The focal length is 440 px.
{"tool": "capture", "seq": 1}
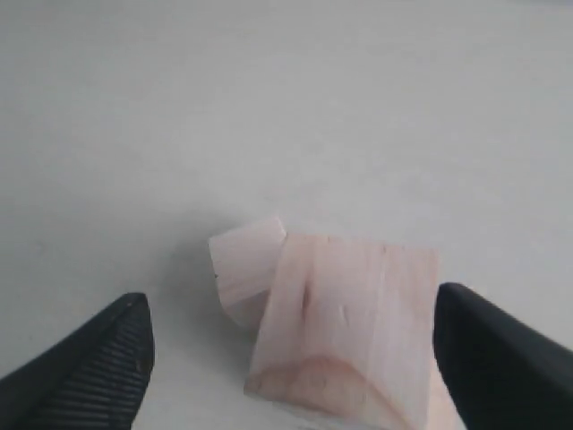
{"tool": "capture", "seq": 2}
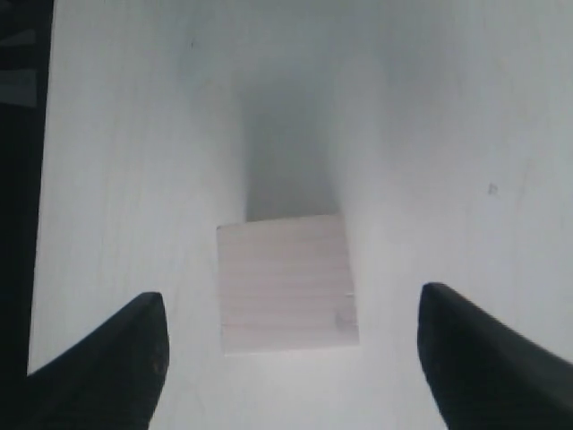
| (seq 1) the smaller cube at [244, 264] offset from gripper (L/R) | Left: 2.5 centimeters |
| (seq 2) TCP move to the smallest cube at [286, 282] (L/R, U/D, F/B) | Left: 0.1 centimeters, up: 0.5 centimeters, forward: 1.2 centimeters |
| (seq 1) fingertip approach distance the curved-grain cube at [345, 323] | 2.4 centimeters |
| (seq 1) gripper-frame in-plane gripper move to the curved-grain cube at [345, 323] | Right: 1.9 centimeters, down: 1.8 centimeters |
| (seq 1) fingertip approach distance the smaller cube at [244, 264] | 13.6 centimeters |
